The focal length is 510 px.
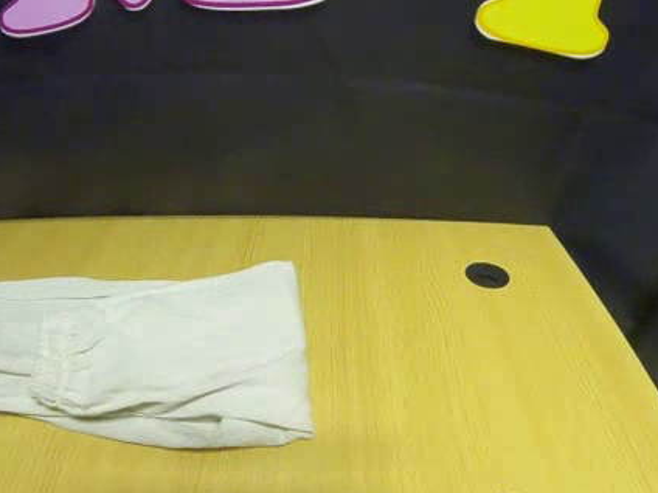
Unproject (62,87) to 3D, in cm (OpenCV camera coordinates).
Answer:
(-32.8, -22.9, 52.1)

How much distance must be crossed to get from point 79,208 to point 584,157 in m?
0.726

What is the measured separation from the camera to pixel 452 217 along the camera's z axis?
70.9 cm

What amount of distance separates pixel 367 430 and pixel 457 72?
45.4 cm

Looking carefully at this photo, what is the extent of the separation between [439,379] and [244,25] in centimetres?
46.8

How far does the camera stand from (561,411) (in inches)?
16.39

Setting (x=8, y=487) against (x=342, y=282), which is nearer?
(x=8, y=487)

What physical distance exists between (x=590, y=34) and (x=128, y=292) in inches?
24.83

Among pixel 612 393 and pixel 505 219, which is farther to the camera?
pixel 505 219

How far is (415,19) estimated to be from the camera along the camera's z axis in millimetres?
492

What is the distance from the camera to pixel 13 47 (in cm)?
46.5

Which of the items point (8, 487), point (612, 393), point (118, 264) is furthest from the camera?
point (118, 264)

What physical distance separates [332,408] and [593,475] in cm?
24.8

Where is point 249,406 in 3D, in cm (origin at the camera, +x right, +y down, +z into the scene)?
(-7.1, 15.5, 40.3)

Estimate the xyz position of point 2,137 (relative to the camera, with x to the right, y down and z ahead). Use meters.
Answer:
(-0.451, -0.183, 0.564)

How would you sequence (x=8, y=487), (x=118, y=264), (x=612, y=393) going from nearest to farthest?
(x=8, y=487) < (x=612, y=393) < (x=118, y=264)

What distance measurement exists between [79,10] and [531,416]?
2.212 feet

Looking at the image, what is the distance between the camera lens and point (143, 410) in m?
0.395

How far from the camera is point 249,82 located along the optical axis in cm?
54.6

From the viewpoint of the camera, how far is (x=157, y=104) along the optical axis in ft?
1.825

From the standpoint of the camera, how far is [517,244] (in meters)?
0.679

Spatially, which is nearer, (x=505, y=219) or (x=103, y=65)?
(x=103, y=65)

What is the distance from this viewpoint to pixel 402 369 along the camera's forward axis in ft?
1.533
